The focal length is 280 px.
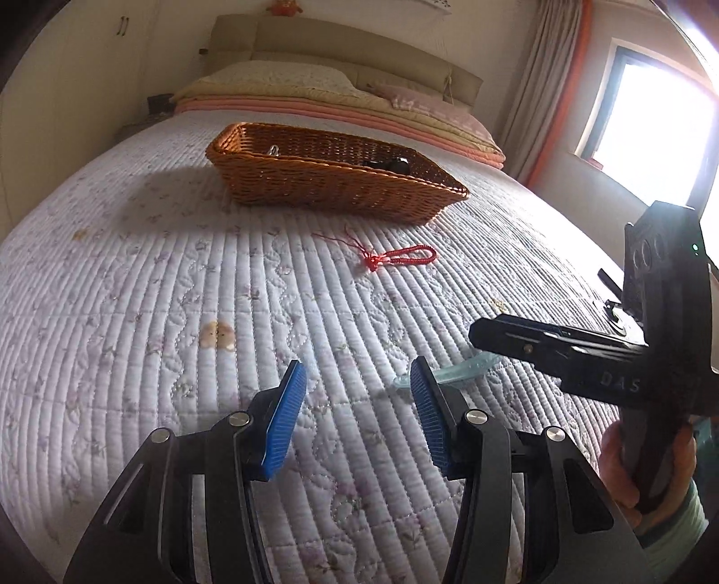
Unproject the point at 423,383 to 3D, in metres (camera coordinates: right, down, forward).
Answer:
(0.024, 0.033, 0.099)

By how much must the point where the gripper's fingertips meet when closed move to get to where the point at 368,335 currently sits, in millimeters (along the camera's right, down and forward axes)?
(6, -10, 45)

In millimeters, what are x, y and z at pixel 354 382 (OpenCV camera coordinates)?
(-3, 46, 145)

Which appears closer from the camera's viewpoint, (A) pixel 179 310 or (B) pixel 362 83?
(A) pixel 179 310

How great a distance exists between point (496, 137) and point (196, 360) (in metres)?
2.628

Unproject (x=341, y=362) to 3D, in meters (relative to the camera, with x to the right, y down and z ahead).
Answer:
(-0.010, 0.037, 0.153)

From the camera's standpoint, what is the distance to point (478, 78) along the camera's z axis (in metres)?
1.455

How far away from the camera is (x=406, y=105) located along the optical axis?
1068mm

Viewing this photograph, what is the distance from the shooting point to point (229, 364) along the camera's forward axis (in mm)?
131

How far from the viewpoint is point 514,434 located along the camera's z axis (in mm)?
70

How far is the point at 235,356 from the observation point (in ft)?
0.445

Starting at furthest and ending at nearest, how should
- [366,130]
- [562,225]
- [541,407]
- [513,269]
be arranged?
1. [366,130]
2. [562,225]
3. [513,269]
4. [541,407]

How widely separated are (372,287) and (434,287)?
57 mm

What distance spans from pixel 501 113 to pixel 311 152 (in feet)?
7.774

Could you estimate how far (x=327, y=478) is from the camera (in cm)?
10.3

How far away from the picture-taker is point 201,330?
0.140 m

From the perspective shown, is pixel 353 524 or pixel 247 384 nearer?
pixel 353 524

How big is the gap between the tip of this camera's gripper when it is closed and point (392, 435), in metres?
0.039

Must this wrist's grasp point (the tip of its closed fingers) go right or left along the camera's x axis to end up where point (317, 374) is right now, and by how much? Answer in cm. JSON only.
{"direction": "left", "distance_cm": 2.2}

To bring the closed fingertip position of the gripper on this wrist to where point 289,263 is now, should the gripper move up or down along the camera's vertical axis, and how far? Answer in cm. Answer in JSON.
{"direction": "up", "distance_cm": 6.0}

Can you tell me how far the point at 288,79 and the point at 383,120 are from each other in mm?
474

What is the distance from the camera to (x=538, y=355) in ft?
0.370

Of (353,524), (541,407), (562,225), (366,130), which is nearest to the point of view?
(353,524)

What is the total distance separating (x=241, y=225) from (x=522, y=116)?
2.446 meters

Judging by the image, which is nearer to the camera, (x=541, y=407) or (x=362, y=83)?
(x=541, y=407)

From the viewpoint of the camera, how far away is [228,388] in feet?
0.398

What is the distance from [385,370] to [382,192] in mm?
182
